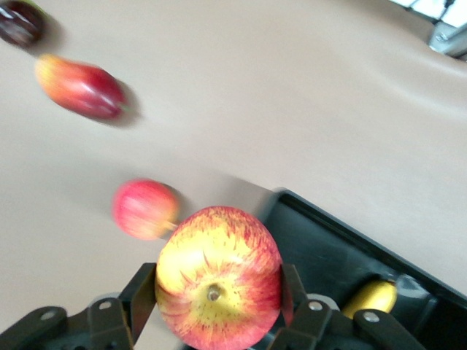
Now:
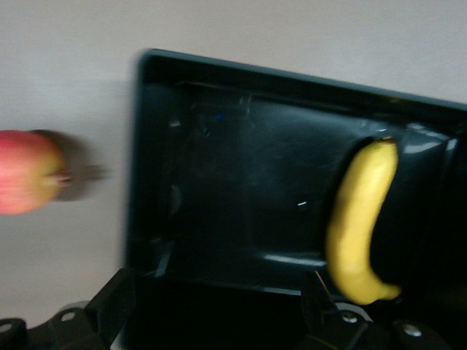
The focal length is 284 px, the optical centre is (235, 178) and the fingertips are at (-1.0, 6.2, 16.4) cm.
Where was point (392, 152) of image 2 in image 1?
[393, 292]
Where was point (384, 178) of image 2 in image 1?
[385, 307]
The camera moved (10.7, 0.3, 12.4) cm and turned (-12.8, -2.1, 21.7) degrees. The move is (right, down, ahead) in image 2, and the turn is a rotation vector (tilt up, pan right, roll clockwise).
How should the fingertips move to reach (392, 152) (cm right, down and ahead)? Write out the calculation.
Match in image 1: (393, 292)
Lens distortion: small
Without the rotation = (393, 292) rotated by (12.8, 2.1, -21.7) degrees = (419, 161)
Shift in x = 419 − 392 = 27 px
Pixels from centre = 419 − 235 = 184 px
Depth = (focal length × move right − pixels from centre × move ahead) ÷ shift = (284 × 10.7 − 184 × 12.4) ÷ 27 = (3038.8 − 2281.6) ÷ 27 = 757.2 ÷ 27 = 28.0 cm
Right of the camera ≈ 15.6 cm
Down from the camera ≈ -2.6 cm
From the fingertips = (right, down, depth) − fingertips = (15.6, -2.6, 28.0) − (-1.0, 6.2, 16.4) = (16.6, -8.8, 11.6) cm
Would the fingertips close on that exact spot? no
